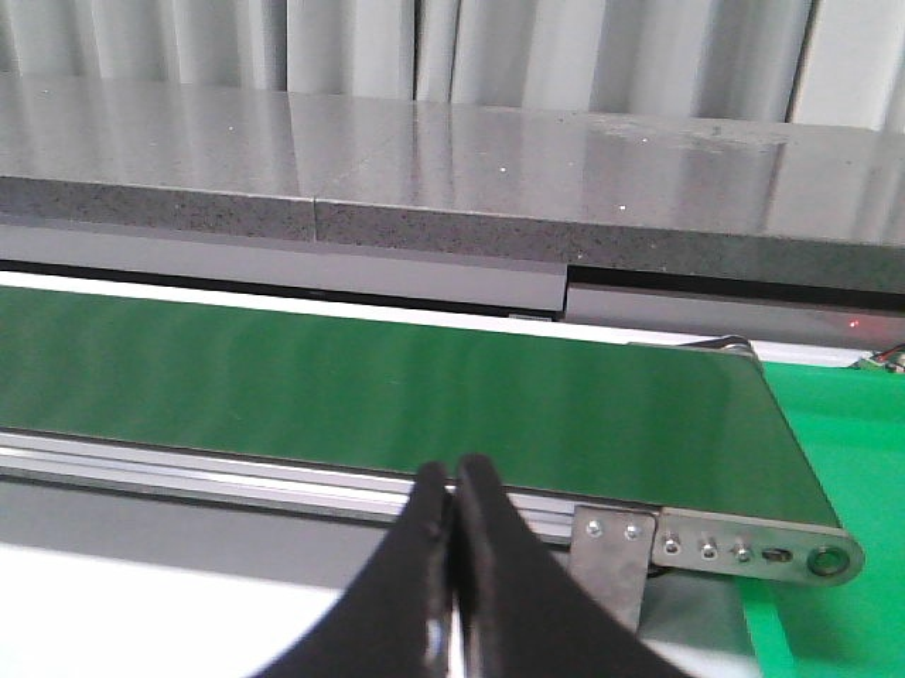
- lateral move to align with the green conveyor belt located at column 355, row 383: left by 5.5 centimetres
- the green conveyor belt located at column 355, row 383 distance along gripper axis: 24.4 centimetres
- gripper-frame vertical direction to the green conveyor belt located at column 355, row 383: down
